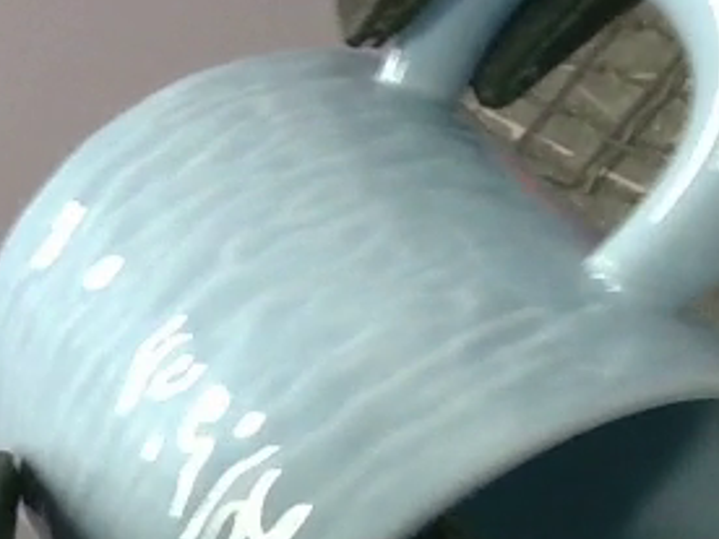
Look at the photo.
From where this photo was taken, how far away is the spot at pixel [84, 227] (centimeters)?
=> It's roughly 13.9 centimetres from the lens.
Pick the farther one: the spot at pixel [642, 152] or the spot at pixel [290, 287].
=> The spot at pixel [642, 152], I'd say.
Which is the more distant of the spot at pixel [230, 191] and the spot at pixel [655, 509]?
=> The spot at pixel [655, 509] lies farther out.
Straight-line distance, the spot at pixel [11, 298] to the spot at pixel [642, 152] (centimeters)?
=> approx 45.2 centimetres
